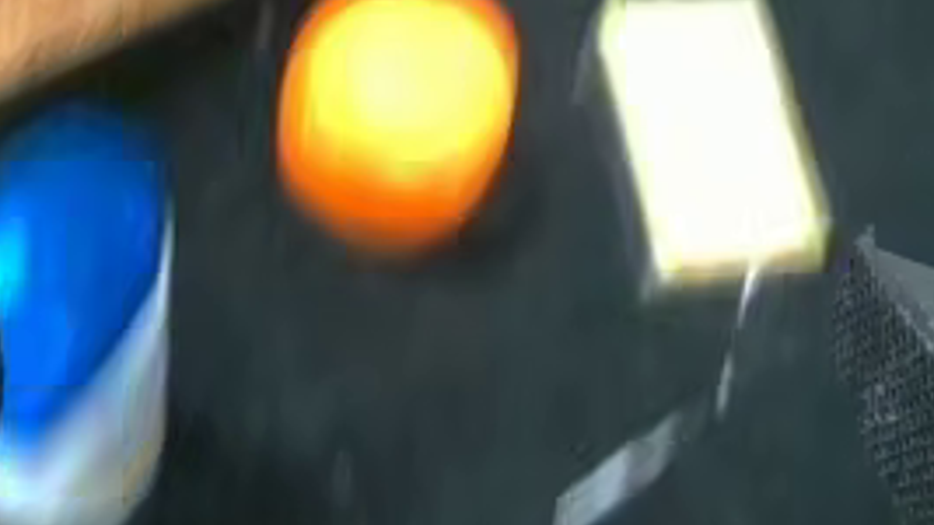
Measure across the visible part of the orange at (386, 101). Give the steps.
Physical size ≈ 6.8 cm
Opposite edges: (284, 81), (507, 126)
Apparent size = √((507 − 284)² + (126 − 81)²) = 227 px
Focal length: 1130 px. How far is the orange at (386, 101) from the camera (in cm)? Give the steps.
Distance from the camera = focal length × physical size / apparent size = 1130 × 6.8 / 227 = 33.9 cm
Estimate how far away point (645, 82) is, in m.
0.40
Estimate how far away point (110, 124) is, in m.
0.38
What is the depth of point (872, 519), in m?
0.38
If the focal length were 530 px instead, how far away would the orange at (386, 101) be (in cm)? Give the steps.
Distance from the camera = focal length × physical size / apparent size = 530 × 6.8 / 227 = 15.9 cm
